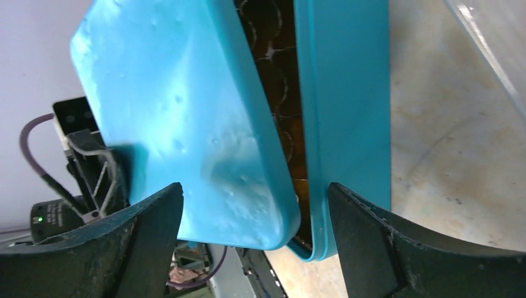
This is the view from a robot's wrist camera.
Input: Distance from the jaw tips to the dark brown insert along the approach axis (cm)?
Output: 8.7 centimeters
Input: Need the left-right offset of the dark brown insert wrt the fingertips. Answer in cm.
Output: right: 0.6 centimeters
